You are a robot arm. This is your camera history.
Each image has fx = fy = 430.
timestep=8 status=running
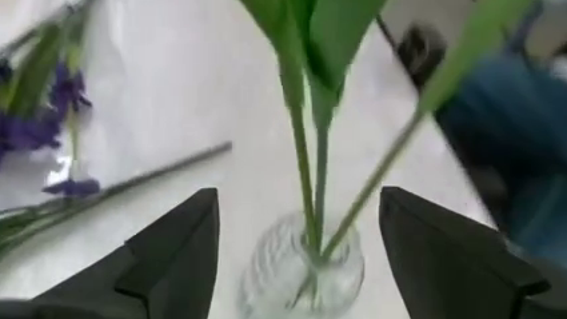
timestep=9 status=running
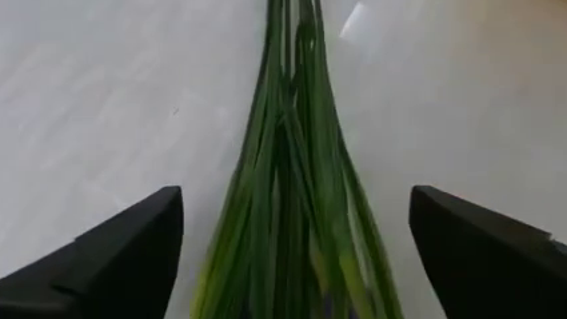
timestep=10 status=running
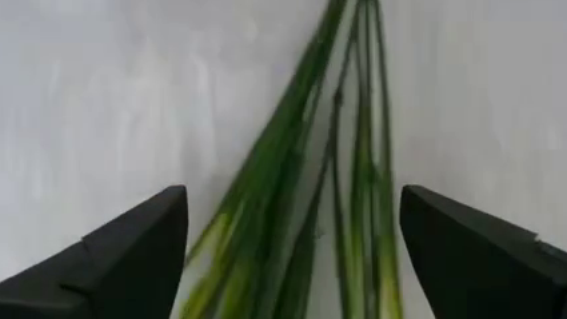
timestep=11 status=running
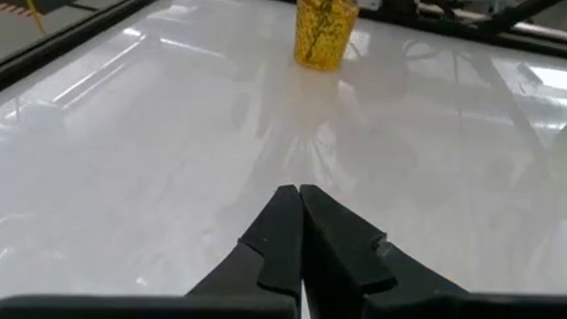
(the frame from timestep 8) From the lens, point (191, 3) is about 466 mm away.
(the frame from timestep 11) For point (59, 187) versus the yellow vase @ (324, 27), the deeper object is the yellow vase @ (324, 27).
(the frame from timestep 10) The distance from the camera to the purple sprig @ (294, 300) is 145 mm.
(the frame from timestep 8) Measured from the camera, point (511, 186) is 933 mm away.
